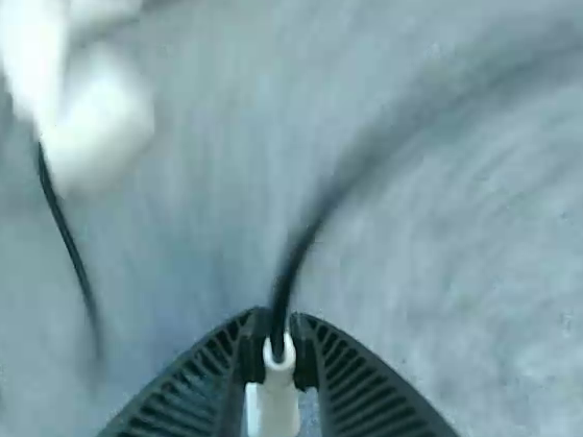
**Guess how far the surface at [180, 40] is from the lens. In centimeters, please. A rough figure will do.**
Maybe 18 centimeters.

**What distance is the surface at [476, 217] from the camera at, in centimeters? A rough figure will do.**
15 centimeters or so.

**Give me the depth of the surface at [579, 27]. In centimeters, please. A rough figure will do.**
16 centimeters or so.

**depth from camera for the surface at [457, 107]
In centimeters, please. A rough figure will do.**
16 centimeters.

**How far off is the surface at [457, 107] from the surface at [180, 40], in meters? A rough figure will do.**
I'd say 0.11 meters.

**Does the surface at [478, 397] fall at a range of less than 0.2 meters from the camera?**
Yes.

